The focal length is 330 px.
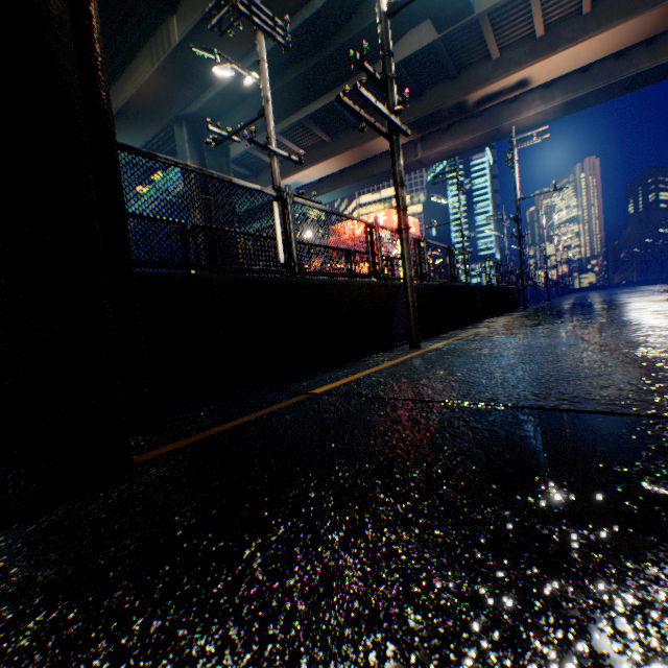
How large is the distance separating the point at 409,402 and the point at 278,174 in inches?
292

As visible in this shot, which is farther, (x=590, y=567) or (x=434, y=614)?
(x=590, y=567)

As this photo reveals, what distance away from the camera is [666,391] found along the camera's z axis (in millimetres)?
2303

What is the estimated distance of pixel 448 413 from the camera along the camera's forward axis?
7.69ft

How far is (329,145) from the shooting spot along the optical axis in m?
25.2

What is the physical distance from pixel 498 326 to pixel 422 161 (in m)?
22.8

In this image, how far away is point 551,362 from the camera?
368 centimetres

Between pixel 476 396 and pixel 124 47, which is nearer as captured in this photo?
pixel 476 396

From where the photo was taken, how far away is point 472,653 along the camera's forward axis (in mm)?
730

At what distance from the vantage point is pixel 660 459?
1.44 m

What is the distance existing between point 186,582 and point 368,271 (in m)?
6.24

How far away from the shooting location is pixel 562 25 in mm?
16531

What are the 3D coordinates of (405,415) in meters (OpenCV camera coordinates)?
(0.51, 0.59, 2.40)

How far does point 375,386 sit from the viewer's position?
11.3 ft

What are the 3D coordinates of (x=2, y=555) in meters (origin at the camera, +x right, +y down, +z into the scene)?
(-1.26, 0.84, 1.27)

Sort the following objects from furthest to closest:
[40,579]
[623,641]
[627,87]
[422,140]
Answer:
[422,140], [627,87], [40,579], [623,641]

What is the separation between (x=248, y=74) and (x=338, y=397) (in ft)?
29.2

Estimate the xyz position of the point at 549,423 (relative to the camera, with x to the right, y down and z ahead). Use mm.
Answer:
(1275, 528, 1976)

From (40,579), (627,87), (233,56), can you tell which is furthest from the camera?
(627,87)

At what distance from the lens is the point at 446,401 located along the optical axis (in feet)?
9.39

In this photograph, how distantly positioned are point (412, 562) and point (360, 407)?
1728mm

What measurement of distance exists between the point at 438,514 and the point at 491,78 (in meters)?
24.3

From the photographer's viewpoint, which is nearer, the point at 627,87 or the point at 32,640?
the point at 32,640
